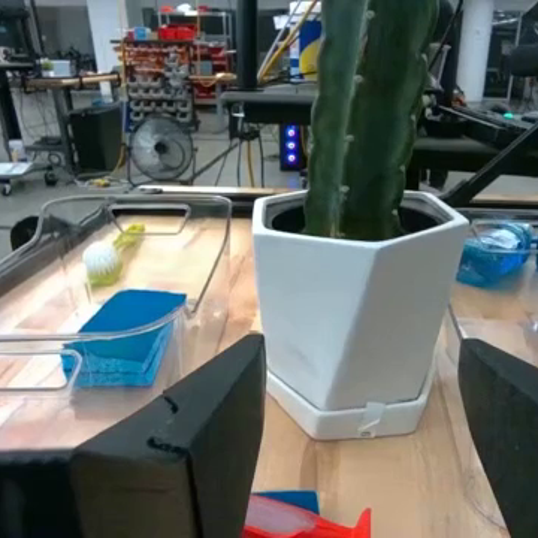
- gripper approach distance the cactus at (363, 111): 176 mm
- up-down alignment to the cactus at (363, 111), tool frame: up 48 mm
